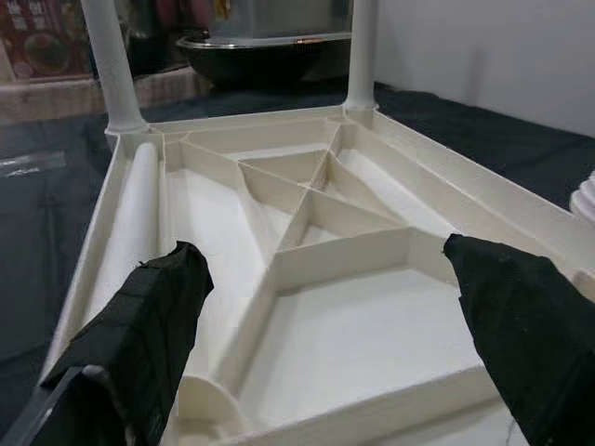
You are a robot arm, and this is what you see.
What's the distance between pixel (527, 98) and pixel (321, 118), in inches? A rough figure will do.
13
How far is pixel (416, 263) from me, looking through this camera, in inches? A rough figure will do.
10
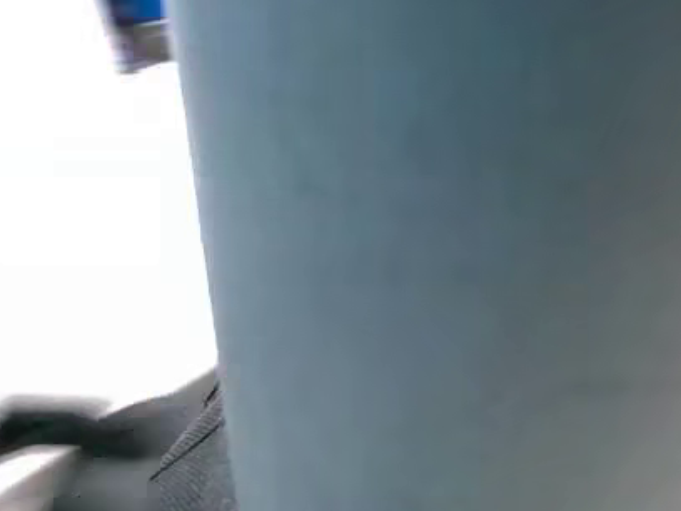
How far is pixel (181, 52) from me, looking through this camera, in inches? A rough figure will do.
2
